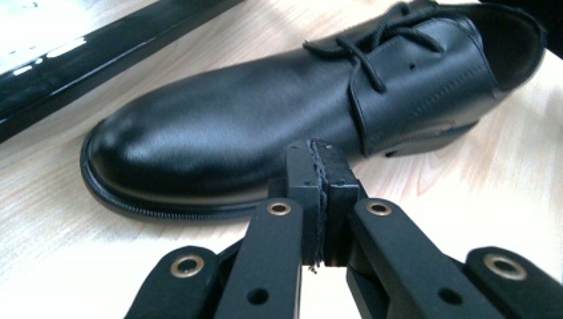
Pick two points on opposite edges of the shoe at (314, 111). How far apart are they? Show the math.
True size: about 26.2 cm
Endpoints: (90, 190), (544, 32)
Apparent size = sqrt((544 - 90)^2 + (190 - 32)^2) = 481 px
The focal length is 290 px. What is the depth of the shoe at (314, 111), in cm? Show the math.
Distance from the camera = focal length * true size / apparent size = 290 * 26.2 / 481 = 15.8 cm
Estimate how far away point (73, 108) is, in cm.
17.7
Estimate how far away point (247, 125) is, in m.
0.142
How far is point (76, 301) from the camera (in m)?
0.135
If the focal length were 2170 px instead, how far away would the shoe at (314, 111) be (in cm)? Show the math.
Distance from the camera = focal length * true size / apparent size = 2170 * 26.2 / 481 = 118.2 cm
